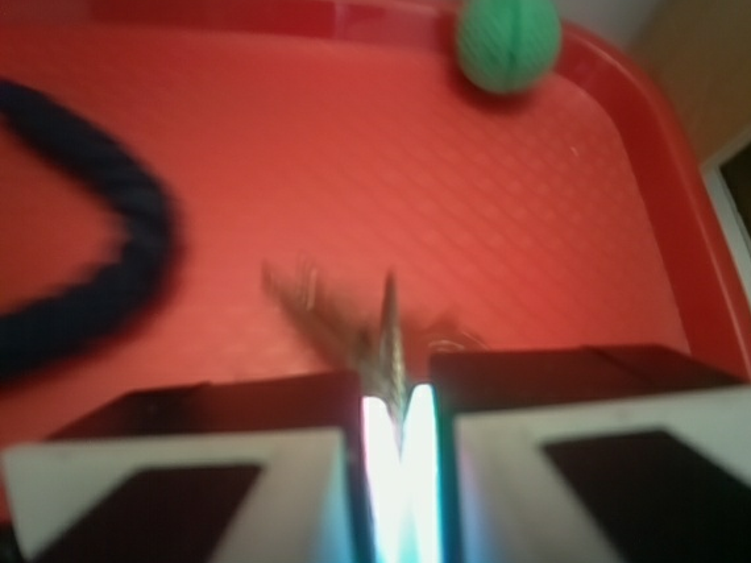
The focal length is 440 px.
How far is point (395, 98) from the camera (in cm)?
17.9
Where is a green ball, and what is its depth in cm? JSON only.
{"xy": [507, 25], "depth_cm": 15.7}
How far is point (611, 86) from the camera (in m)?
0.190
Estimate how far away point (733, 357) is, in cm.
13.9
